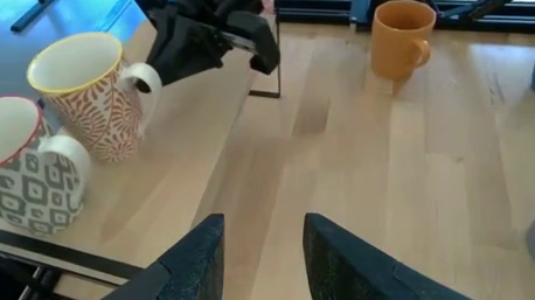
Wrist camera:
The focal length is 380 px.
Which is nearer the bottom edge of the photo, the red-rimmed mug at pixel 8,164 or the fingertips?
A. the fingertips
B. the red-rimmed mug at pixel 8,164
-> A. the fingertips
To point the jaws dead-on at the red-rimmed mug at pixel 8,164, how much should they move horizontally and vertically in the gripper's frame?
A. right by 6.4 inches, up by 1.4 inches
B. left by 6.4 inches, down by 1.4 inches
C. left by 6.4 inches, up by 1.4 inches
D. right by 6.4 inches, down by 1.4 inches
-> B. left by 6.4 inches, down by 1.4 inches
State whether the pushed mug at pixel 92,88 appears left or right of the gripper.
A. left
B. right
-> A. left
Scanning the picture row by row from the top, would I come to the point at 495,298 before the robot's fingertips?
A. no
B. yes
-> A. no
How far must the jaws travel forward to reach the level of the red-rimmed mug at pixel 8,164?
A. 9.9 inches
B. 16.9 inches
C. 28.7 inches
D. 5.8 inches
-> D. 5.8 inches
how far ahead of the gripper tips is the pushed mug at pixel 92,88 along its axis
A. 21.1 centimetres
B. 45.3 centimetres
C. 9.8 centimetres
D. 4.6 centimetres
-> A. 21.1 centimetres
